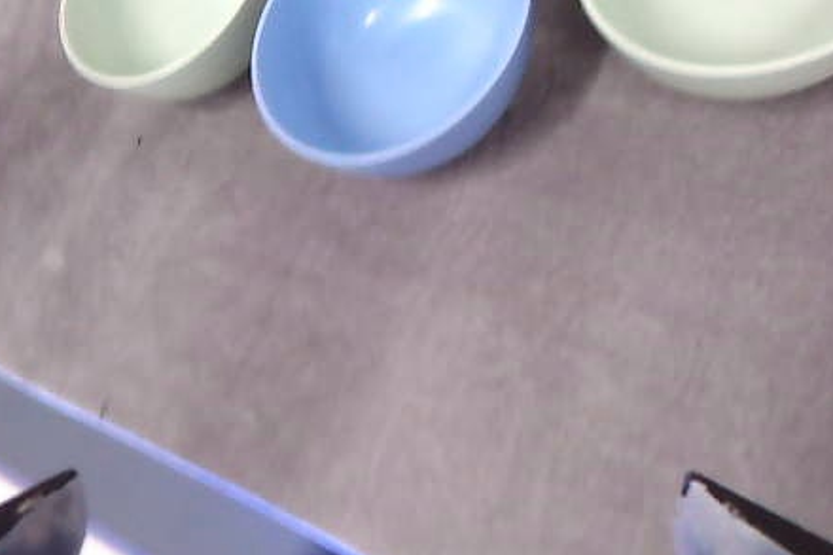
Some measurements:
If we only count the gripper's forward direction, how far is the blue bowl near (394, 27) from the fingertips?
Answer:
348 mm
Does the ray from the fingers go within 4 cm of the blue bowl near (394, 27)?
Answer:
No
